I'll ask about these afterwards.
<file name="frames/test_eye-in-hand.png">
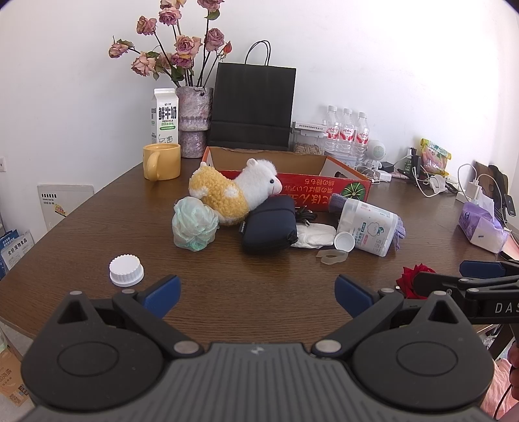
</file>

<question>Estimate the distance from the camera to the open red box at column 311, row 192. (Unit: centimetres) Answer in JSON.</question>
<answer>{"estimate_cm": 43}</answer>
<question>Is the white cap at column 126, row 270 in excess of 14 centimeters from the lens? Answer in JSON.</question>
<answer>{"estimate": true}</answer>
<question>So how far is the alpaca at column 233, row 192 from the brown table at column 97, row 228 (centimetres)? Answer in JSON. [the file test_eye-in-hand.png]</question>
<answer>{"estimate_cm": 23}</answer>
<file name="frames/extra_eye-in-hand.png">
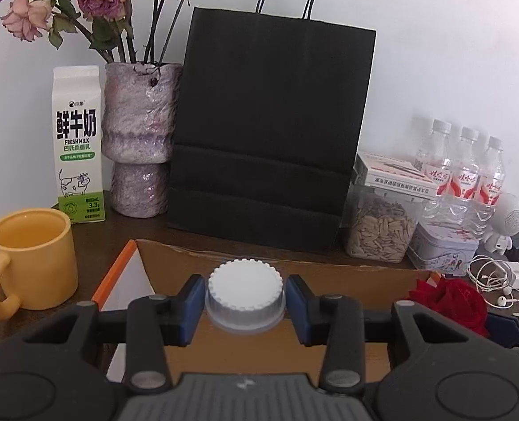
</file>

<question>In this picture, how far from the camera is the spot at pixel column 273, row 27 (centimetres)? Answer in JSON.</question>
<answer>{"estimate_cm": 40}</answer>
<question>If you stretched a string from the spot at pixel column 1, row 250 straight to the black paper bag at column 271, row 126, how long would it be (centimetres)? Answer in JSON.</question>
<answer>{"estimate_cm": 36}</answer>
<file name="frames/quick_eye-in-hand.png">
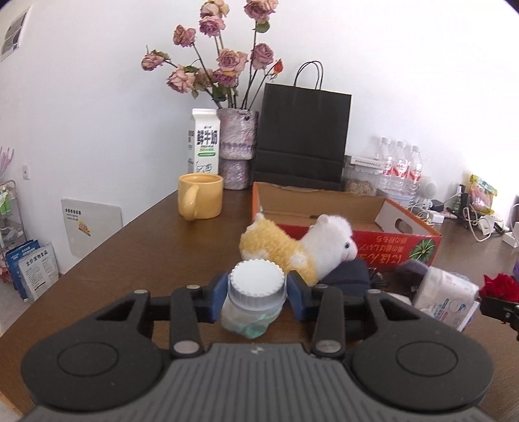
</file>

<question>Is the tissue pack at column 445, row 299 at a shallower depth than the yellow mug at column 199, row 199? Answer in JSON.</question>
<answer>{"estimate": true}</answer>
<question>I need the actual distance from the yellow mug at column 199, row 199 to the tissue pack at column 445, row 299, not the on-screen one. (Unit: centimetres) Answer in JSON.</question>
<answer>{"estimate_cm": 44}</answer>
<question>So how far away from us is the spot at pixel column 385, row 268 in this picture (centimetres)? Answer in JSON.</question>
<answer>{"estimate_cm": 35}</answer>
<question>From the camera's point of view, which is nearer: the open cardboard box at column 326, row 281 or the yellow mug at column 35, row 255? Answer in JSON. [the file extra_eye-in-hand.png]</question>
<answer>{"estimate": "yellow mug"}</answer>
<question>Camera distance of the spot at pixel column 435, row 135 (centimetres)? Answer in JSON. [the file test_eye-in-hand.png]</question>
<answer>{"estimate_cm": 85}</answer>
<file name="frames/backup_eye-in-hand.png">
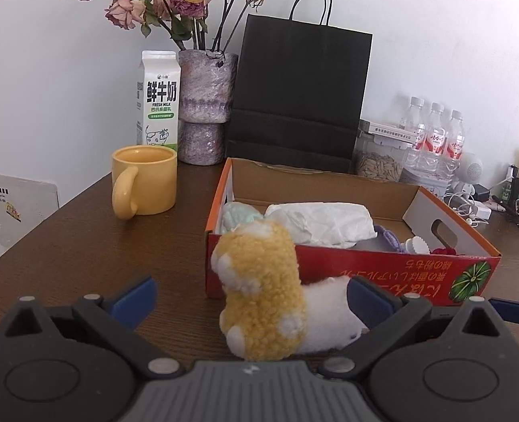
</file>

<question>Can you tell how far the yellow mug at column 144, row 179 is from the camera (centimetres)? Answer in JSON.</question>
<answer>{"estimate_cm": 37}</answer>
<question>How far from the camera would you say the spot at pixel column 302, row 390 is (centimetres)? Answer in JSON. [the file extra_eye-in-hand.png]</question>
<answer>{"estimate_cm": 6}</answer>
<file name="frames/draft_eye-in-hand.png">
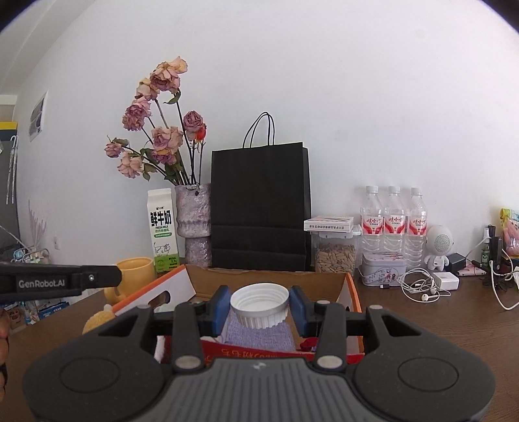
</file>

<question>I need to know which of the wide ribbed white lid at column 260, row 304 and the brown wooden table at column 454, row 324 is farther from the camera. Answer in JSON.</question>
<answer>{"estimate": "brown wooden table"}</answer>
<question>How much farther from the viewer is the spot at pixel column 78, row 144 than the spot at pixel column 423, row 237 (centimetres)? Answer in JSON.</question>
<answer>{"estimate_cm": 43}</answer>
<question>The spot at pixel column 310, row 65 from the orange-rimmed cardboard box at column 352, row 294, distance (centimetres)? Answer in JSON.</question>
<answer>{"estimate_cm": 63}</answer>
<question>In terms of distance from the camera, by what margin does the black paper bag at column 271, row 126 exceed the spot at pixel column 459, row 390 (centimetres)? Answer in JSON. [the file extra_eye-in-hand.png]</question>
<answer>{"estimate_cm": 39}</answer>
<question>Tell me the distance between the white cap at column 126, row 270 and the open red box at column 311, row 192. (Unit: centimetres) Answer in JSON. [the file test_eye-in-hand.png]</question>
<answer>{"estimate_cm": 33}</answer>
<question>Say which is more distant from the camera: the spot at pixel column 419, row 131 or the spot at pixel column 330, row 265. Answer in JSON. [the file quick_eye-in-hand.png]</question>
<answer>{"estimate": "spot at pixel column 419, row 131"}</answer>
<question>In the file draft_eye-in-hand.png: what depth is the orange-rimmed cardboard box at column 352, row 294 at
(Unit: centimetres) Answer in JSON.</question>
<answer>{"estimate_cm": 33}</answer>
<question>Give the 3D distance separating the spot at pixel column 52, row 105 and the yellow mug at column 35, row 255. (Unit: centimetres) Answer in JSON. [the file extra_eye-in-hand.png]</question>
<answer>{"estimate_cm": 23}</answer>
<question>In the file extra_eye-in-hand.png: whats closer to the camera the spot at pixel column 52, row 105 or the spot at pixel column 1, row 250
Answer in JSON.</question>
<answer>{"estimate": "spot at pixel column 1, row 250"}</answer>
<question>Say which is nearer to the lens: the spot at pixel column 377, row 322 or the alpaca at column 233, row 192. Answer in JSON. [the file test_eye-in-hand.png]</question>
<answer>{"estimate": "spot at pixel column 377, row 322"}</answer>
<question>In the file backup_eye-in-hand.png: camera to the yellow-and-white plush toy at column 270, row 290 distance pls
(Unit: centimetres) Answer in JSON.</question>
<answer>{"estimate_cm": 18}</answer>
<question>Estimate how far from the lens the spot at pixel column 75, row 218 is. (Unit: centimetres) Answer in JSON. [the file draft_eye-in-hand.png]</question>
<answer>{"estimate_cm": 105}</answer>
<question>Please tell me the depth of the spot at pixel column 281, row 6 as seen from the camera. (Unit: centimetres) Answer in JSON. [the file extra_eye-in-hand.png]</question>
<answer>{"estimate_cm": 46}</answer>
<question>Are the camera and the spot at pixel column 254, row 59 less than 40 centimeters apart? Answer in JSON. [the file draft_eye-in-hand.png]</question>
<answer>{"estimate": false}</answer>
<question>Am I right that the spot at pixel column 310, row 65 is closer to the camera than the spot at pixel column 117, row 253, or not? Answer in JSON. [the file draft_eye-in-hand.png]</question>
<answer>{"estimate": true}</answer>
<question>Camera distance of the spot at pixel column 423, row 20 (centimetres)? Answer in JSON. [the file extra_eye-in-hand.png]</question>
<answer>{"estimate_cm": 45}</answer>
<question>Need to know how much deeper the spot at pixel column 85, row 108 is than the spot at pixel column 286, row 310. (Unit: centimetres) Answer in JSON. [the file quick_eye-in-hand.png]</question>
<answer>{"estimate_cm": 51}</answer>
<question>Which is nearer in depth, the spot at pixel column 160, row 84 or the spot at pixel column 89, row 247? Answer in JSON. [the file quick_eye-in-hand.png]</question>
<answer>{"estimate": "spot at pixel column 160, row 84"}</answer>
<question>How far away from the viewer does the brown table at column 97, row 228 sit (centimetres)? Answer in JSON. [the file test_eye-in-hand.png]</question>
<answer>{"estimate_cm": 32}</answer>
